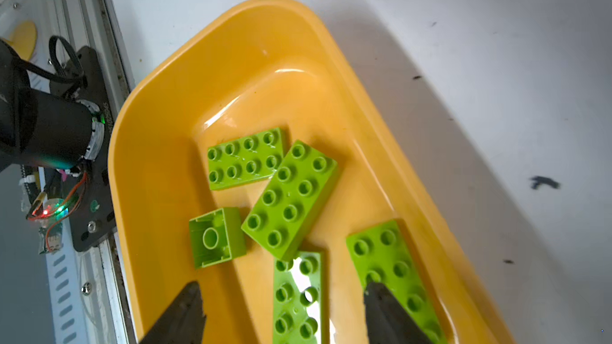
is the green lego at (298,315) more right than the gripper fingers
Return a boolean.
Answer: True
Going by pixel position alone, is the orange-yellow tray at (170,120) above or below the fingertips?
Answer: Above
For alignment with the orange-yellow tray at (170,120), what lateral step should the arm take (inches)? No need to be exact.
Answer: 3 inches left
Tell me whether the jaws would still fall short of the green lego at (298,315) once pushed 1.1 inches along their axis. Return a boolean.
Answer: True
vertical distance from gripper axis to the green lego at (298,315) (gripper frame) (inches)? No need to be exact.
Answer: 4 inches down
